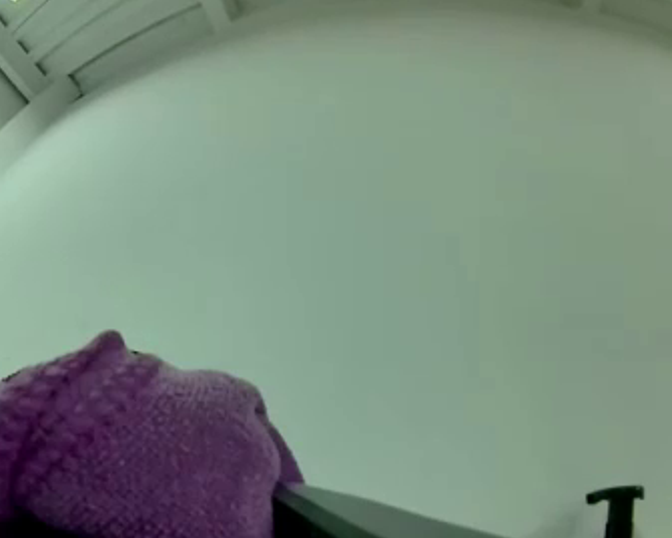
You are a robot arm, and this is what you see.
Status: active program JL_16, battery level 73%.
Which is at a greater distance from the camera, pixel (245, 83) or the purple cloth at (129, 460)?
Answer:
Pixel (245, 83).
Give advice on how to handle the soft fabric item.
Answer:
Grip a thick fold of the fabric firmly so that it doesn't slip out or snag.
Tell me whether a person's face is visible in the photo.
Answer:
No, it isn't.
Please tell me the depth of pixel (75, 231) as seen from the camera. Round it. Don't use digits.
Answer:
Fifty centimetres.
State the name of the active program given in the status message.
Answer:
The active program is JL_16.
Between the purple cloth at (129, 460) and pixel (293, 508), what's the distance? Round it. Don't use digits.
Answer:
Five centimetres.
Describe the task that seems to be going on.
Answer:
The gripper seems to be handling a purple cloth, perhaps to wipe or fold it.
